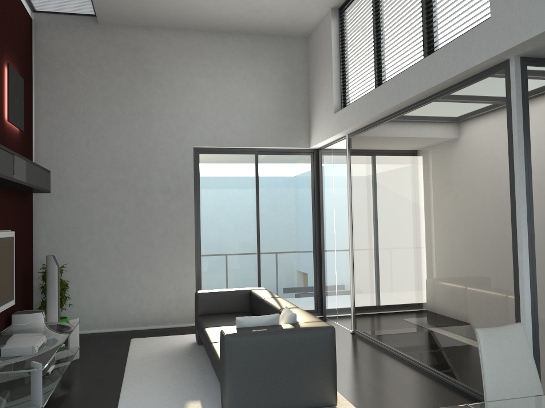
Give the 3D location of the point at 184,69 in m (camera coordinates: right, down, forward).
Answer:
(-1.35, -2.05, 7.72)

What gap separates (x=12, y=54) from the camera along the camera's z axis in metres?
6.18

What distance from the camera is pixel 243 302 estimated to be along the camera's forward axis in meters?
6.45

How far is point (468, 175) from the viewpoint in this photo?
14.2 ft

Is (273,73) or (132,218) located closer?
(132,218)

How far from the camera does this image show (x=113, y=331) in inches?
288

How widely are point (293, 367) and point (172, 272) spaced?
3.94 m

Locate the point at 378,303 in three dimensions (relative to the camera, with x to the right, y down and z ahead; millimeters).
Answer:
(1267, 1192, 6093)

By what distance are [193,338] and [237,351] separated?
2979 mm

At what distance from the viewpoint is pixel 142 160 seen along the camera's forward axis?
753cm

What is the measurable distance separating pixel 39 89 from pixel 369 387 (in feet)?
19.6

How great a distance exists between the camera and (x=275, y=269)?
8.05 meters

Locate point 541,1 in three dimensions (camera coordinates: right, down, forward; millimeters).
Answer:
(1739, -1310, 3269)

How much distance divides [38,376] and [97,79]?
4763 mm

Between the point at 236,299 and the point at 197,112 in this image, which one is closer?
the point at 236,299

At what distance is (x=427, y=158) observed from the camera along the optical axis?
4945 millimetres

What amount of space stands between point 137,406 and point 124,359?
5.42ft

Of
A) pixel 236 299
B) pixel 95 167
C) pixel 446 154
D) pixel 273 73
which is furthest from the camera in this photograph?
pixel 273 73

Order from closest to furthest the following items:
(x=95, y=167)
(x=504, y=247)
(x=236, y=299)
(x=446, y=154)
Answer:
(x=504, y=247)
(x=446, y=154)
(x=236, y=299)
(x=95, y=167)

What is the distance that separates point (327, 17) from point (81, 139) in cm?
395

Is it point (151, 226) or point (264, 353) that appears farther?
point (151, 226)

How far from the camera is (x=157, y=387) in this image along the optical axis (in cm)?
472

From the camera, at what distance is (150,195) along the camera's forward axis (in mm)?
7532
